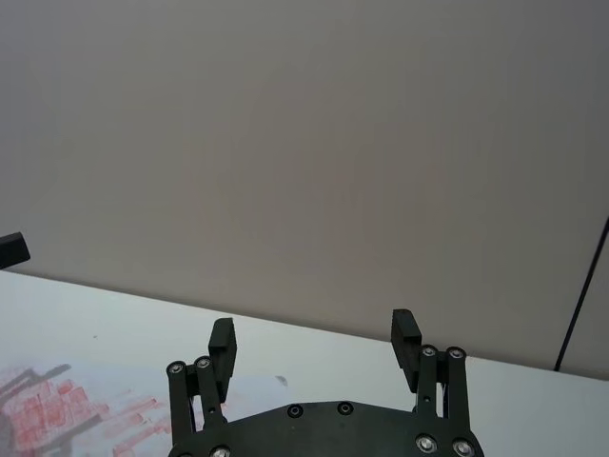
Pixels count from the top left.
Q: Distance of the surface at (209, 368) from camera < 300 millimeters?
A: yes
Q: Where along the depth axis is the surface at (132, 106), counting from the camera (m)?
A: roughly 0.42 meters
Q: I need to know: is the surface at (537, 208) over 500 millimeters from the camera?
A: no
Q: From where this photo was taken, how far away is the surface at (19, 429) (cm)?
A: roughly 32 centimeters
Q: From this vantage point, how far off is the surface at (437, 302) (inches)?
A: roughly 16 inches
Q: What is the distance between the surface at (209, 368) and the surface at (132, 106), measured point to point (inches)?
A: roughly 15 inches
